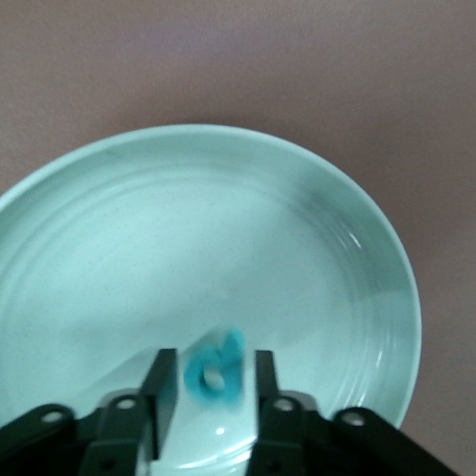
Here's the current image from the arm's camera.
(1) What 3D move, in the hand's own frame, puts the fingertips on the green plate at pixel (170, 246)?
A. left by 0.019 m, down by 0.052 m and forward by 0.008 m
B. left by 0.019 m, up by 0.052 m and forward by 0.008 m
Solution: B. left by 0.019 m, up by 0.052 m and forward by 0.008 m
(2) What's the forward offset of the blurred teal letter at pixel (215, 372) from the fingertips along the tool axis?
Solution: 0.008 m
